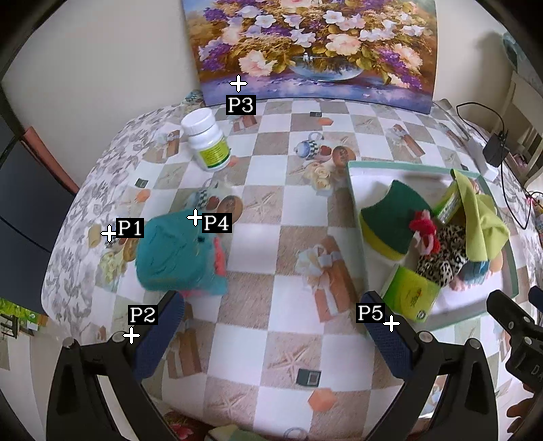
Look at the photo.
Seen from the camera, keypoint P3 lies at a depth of 0.412 m.
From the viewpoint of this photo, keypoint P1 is 0.296 m away.
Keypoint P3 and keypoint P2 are 0.537 m apart.
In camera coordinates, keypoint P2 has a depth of 0.062 m.
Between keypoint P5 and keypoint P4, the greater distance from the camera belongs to keypoint P4.
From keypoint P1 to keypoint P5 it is 0.414 m.
